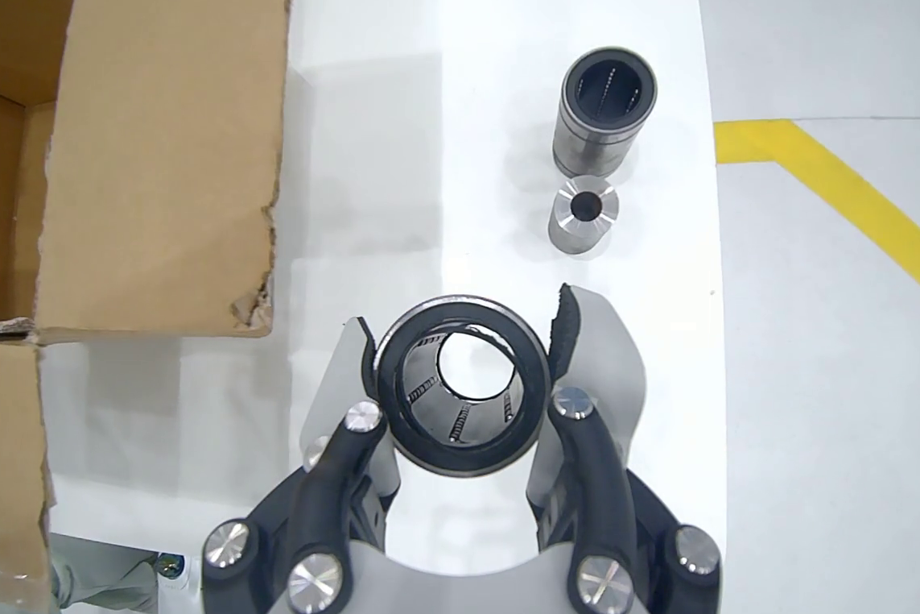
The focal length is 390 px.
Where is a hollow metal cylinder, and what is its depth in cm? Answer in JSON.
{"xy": [609, 88], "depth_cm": 23.1}
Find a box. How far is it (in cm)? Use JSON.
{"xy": [130, 38], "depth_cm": 13.8}
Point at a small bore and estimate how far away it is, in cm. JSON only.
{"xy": [584, 206], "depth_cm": 23.2}
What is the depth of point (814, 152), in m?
0.783
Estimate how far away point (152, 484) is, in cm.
31.2
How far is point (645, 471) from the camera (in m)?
0.260
